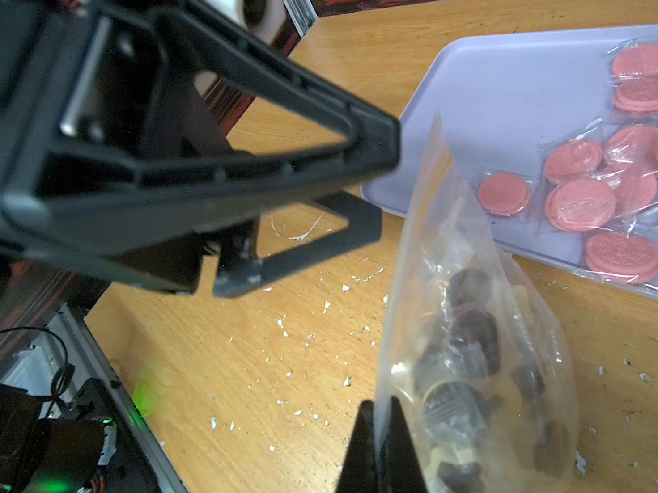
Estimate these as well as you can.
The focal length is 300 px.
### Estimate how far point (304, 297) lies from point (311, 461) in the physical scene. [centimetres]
Close to 14.4 cm.

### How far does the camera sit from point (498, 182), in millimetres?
It's 269 mm away.

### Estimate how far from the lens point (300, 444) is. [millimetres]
About 271 mm.

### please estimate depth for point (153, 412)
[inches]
Somewhere near 14.9 in.

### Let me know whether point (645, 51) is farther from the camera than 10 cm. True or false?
true

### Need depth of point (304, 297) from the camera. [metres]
Depth: 0.343 m.

